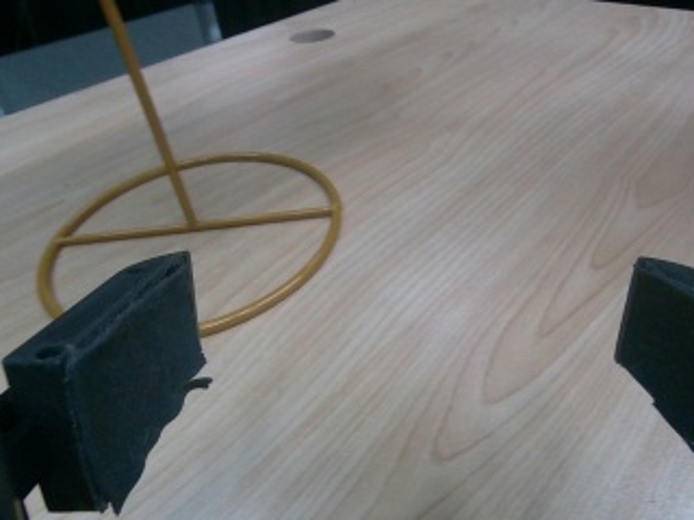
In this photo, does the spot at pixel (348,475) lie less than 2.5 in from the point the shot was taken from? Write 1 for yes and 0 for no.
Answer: 0
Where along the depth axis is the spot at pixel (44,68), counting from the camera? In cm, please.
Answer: 145.1
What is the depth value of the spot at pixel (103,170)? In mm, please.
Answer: 328
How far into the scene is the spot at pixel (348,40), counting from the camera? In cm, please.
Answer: 49.7
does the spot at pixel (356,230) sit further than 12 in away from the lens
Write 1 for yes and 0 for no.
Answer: 0
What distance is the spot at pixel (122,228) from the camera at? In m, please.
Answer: 0.269
